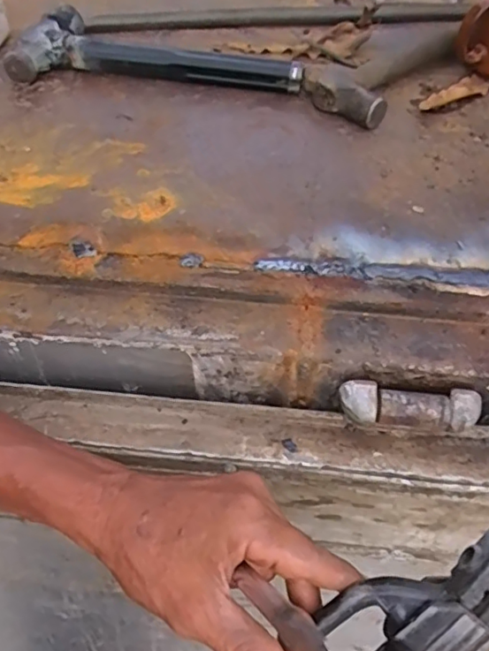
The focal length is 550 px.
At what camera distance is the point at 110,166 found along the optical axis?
0.437m

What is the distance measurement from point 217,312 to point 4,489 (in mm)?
169

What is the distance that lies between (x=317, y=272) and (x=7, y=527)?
12.04 inches

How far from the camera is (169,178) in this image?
1.411ft

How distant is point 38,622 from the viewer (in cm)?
52.9

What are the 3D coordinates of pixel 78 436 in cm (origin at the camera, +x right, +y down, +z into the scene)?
(-10.9, 7.3, 35.3)

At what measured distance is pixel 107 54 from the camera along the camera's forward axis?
20.81 inches

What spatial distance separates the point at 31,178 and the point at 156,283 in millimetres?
151

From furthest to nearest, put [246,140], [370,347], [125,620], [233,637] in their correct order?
[125,620], [246,140], [370,347], [233,637]

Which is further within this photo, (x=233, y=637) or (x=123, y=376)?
(x=123, y=376)

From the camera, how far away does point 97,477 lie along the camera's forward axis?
0.304 metres

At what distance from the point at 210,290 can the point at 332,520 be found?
0.180 meters

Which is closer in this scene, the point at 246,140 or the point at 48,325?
the point at 48,325

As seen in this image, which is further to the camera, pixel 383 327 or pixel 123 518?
pixel 383 327

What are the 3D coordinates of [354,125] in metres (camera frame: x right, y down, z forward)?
(0.096, -0.175, 0.483)

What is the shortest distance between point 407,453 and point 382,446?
16 mm

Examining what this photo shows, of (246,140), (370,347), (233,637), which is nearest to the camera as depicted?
(233,637)

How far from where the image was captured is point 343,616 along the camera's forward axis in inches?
11.21

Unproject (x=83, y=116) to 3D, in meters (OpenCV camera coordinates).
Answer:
(-0.146, -0.190, 0.490)

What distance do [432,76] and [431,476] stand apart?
399mm

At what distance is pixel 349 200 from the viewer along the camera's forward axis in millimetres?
408

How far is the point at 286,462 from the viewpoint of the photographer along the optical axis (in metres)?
0.348

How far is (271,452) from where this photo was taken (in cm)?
35.2
